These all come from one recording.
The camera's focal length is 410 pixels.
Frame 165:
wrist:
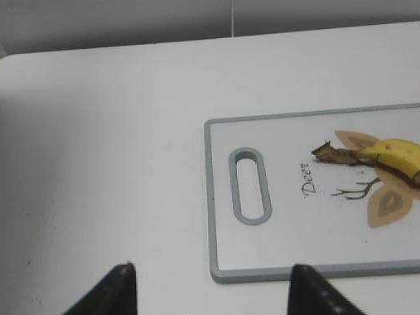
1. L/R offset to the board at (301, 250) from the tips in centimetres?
Right 8.9 cm.
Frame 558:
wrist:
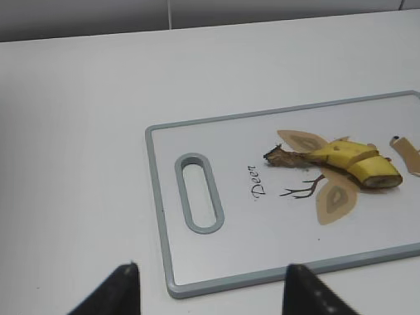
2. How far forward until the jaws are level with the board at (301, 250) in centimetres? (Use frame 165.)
Approx. 24.2 cm.
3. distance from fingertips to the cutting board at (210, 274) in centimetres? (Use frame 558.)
Approx. 25.3 cm.
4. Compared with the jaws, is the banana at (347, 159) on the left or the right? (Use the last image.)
Right.
